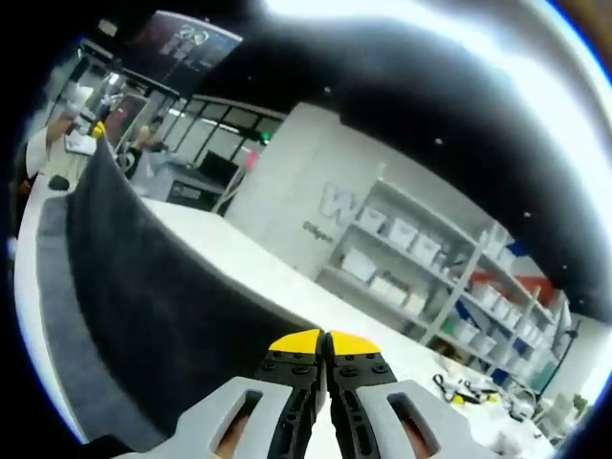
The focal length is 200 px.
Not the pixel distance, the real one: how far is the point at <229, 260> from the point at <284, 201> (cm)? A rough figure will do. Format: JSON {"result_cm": 215}
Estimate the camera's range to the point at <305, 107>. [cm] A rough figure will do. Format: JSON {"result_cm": 271}
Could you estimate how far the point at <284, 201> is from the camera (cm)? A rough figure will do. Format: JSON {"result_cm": 275}
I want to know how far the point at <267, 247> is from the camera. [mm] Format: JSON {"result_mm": 2874}
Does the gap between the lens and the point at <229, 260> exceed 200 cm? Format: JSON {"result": false}
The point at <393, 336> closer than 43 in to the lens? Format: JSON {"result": true}
